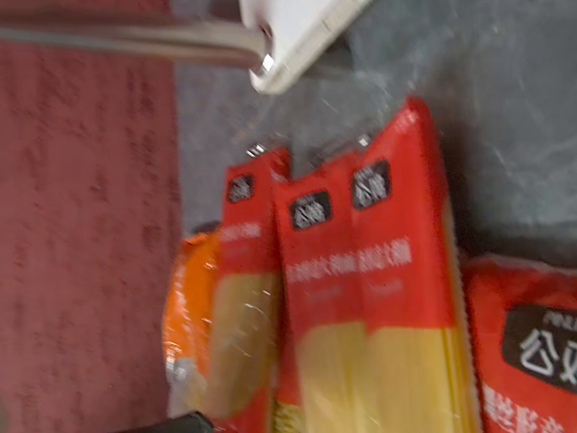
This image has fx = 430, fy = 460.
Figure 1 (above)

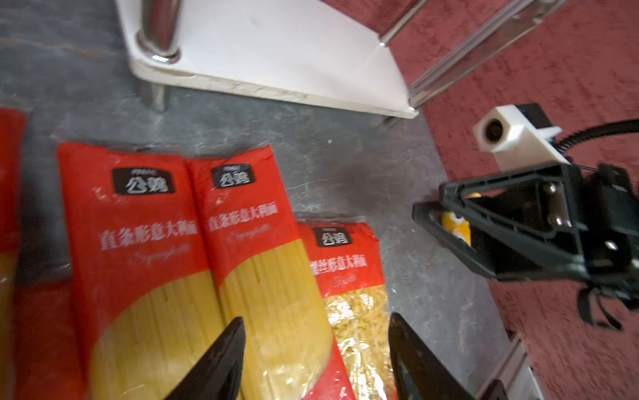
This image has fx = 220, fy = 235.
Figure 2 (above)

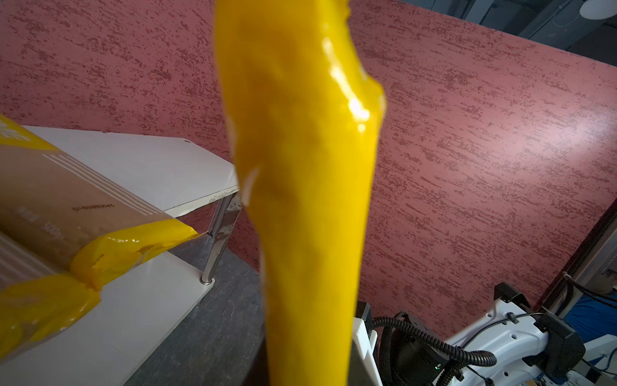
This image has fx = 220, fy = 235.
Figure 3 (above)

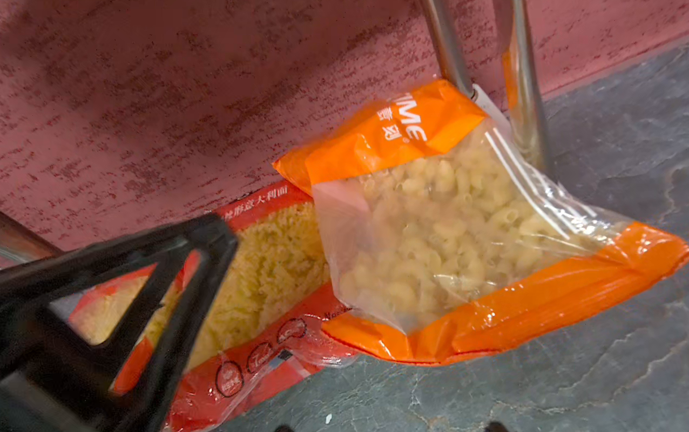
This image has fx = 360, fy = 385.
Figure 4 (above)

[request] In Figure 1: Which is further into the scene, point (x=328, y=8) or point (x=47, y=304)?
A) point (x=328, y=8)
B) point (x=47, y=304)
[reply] B
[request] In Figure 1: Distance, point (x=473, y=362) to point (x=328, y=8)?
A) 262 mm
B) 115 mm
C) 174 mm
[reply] C
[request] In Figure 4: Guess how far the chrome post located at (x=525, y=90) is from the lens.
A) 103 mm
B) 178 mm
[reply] B
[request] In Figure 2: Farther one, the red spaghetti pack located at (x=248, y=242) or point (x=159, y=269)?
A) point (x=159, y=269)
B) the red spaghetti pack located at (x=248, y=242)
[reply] B
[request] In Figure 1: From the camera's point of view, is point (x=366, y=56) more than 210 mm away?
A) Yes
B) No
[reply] A
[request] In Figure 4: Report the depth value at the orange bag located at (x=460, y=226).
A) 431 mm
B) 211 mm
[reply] B
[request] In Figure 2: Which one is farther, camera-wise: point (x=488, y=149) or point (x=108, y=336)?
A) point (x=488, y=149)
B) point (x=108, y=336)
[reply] A
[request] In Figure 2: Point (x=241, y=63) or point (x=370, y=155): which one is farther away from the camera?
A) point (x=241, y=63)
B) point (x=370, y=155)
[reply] B
